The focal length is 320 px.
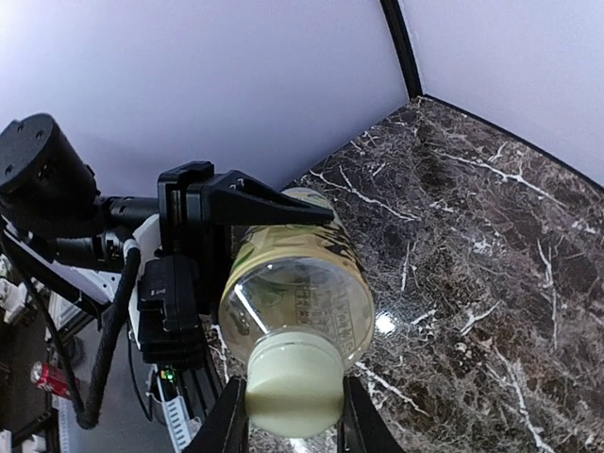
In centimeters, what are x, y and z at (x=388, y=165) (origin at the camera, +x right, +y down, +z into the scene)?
(19.1, -12.4, 62.2)

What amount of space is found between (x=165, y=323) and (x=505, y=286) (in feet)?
1.457

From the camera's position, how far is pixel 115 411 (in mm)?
516

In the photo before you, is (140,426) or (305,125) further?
(305,125)

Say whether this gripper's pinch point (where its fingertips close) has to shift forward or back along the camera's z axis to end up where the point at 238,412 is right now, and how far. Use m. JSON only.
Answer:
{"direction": "back", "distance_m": 0.018}

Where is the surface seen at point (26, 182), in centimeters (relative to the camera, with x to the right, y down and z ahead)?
(-13.8, -2.3, 12.8)

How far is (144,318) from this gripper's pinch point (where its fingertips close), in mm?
60

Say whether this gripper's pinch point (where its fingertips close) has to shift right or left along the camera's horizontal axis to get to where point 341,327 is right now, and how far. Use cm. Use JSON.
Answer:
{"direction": "right", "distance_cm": 1.8}

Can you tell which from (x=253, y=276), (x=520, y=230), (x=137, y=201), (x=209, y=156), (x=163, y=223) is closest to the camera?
(x=253, y=276)

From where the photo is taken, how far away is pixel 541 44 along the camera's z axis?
35.7cm

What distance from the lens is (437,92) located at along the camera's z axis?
27.73 inches

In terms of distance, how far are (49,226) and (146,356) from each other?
0.112 m

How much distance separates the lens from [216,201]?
170 millimetres

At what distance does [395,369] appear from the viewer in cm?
38.7

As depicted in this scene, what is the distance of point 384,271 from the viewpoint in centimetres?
48.7

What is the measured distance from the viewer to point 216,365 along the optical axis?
502 mm

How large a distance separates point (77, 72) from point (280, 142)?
450 mm

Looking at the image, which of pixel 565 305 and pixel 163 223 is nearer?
pixel 163 223

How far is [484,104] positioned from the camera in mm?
577

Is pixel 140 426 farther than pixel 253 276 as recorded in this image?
Yes

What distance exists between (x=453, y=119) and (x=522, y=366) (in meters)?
0.523

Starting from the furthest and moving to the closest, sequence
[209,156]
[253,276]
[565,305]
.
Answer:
[209,156], [565,305], [253,276]

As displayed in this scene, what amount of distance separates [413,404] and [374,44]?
2.370 ft

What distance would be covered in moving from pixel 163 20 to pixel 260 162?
1.215ft

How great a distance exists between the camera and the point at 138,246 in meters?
0.144

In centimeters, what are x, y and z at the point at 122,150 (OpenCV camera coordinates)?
(-33.5, -15.1, 56.2)

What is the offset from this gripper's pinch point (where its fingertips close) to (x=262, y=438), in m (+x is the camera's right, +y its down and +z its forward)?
(-0.043, 0.249, 0.300)
